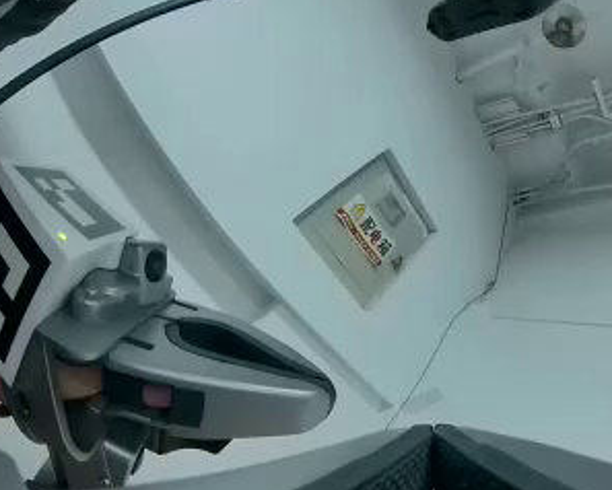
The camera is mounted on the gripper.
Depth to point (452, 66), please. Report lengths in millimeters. 1603 millimeters
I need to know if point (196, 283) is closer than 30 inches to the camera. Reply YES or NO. NO
